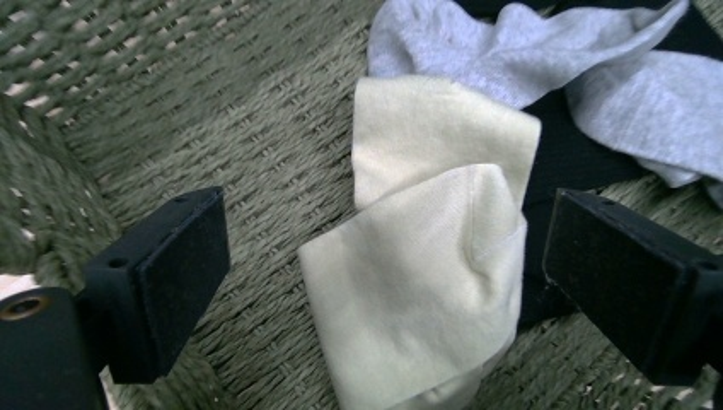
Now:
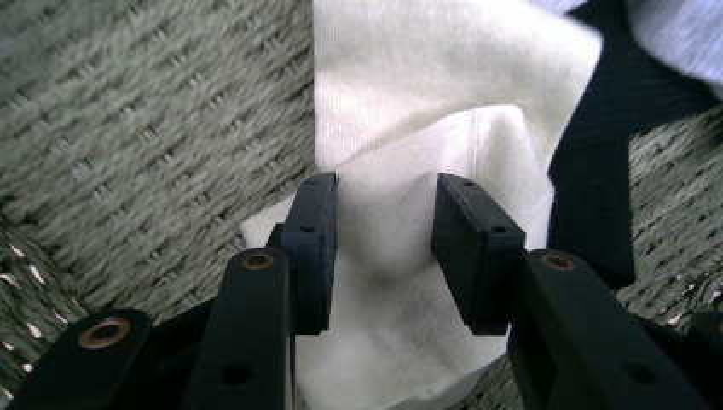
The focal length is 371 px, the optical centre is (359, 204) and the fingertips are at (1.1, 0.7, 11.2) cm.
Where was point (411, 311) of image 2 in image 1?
[426, 314]
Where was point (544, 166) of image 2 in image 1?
[516, 210]
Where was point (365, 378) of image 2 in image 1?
[389, 374]
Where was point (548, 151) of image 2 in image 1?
[518, 197]
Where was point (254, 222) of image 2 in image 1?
[310, 246]
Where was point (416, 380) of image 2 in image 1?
[430, 376]
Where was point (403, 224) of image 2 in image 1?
[420, 245]
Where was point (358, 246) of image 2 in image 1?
[388, 261]
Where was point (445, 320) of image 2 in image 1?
[453, 320]
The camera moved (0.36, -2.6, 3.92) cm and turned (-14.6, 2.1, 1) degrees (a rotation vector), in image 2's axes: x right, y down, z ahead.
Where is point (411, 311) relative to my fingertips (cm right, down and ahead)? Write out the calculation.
In image 1: (426, 314)
Lens distortion: small
Without the rotation = (426, 314) rotated by (14.6, -2.1, -1) degrees = (411, 215)
Disparity in y = 215 - 311 = -96 px
Pixels from centre = 215 - 204 = 11 px
Depth = (focal length × move down - pixels from centre × move ahead) / disparity = (371 × (-2.6) - 11 × 3.92) / (-96) = (-964.6 - 43.12) / (-96) = -1007.72 / (-96) = 10.5 cm
Right of the camera = (x - centre x) × depth / focal length = (411 - 359) × 10.5 / 371 = 1.5 cm
Down from the camera = (y - centre y) × depth / focal length = (311 - 204) × 10.5 / 371 = 3.0 cm
Offset = (right, down, depth) - fingertips = (1.5, 3.0, 10.5) - (1.1, 0.7, 11.2) = (0.4, 2.3, -0.7) cm
Is that point where the fingertips would close? no
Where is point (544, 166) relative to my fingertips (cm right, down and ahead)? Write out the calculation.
In image 1: (516, 210)
Lens distortion: small
Without the rotation = (516, 210) rotated by (14.6, -2.1, -1) degrees = (504, 112)
Disparity in y = 112 - 166 = -54 px
Pixels from centre = 112 - 204 = -92 px
Depth = (focal length × move down - pixels from centre × move ahead) / disparity = (371 × (-2.6) - (-92) × 3.92) / (-54) = (-964.6 - (-360.64)) / (-54) = -603.96 / (-54) = 11.2 cm
Right of the camera = (x - centre x) × depth / focal length = (544 - 359) × 11.2 / 371 = 5.6 cm
Down from the camera = (y - centre y) × depth / focal length = (166 - 204) × 11.2 / 371 = -1.1 cm
Offset = (right, down, depth) - fingertips = (5.6, -1.1, 11.2) - (1.1, 0.7, 11.2) = (4.5, -1.8, 0.0) cm
Is that point where the fingertips would close? maybe
